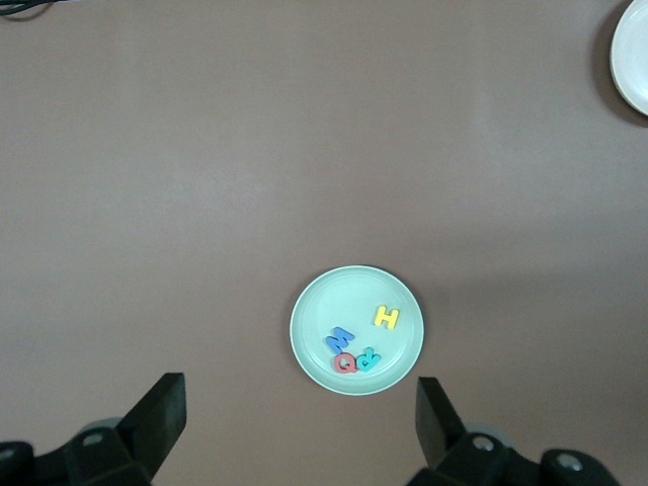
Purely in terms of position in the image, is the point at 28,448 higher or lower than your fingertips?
lower
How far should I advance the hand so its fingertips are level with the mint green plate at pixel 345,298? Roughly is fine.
44cm
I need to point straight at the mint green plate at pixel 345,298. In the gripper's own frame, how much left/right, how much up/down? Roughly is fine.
4cm to the right, 5cm down
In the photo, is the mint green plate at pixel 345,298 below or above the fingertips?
above
